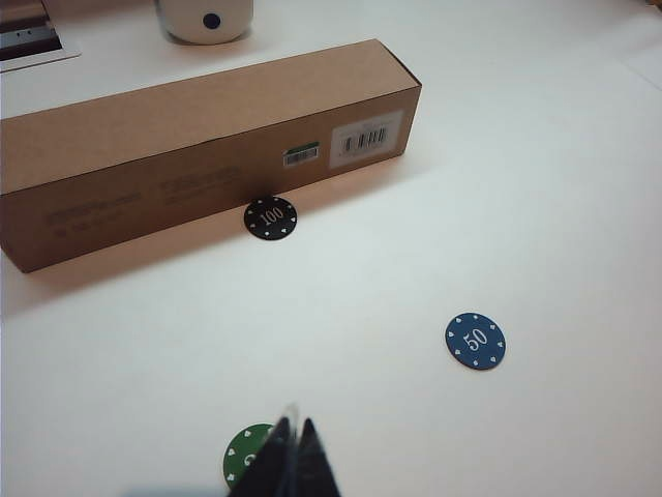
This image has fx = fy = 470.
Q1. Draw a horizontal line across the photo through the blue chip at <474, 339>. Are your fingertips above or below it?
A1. below

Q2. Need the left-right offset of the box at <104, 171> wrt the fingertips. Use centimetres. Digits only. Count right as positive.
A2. -12.9

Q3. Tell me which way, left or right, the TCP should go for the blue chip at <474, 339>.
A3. right

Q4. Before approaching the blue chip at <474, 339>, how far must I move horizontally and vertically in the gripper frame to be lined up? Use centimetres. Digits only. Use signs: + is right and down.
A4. (9.5, 11.9)

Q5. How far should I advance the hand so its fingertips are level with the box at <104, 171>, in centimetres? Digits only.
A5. 19.6

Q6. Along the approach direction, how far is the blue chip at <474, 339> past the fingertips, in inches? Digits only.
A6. 6.9

